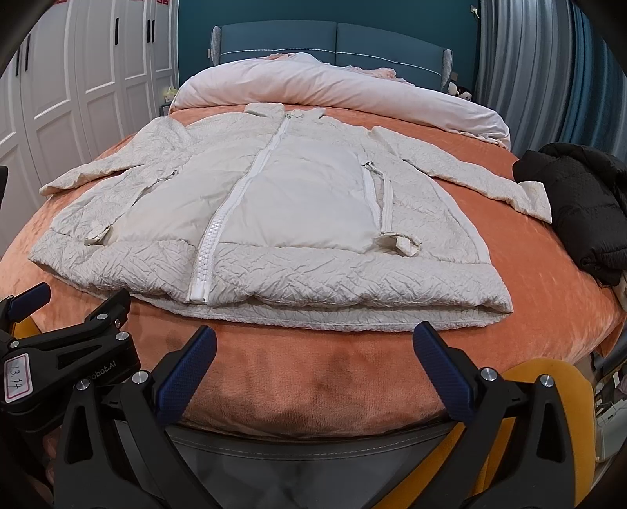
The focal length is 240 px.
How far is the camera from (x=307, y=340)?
15.8cm

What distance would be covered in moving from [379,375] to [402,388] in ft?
0.064

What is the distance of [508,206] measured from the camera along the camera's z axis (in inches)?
13.97

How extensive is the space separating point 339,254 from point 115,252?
167 mm

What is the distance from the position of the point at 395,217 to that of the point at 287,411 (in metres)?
0.192

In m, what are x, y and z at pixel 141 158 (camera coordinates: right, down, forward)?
(-0.348, -0.193, 0.365)

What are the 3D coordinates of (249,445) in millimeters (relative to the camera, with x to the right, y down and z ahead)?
(-43, 129, 120)

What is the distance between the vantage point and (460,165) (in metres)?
0.429

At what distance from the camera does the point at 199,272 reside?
0.498 feet

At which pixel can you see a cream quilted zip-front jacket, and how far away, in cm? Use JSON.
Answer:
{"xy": [274, 219], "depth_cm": 17.3}

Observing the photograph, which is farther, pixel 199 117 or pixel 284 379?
pixel 199 117

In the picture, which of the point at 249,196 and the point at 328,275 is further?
the point at 249,196

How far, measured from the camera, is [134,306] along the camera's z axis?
0.159 metres

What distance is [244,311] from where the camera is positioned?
0.479 ft

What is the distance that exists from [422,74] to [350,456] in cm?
214.5

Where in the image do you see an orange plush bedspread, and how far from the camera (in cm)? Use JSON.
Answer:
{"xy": [314, 376], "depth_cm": 14.1}

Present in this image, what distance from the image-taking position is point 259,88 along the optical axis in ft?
2.730

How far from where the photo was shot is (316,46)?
1.289 m

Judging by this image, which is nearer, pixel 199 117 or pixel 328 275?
pixel 328 275
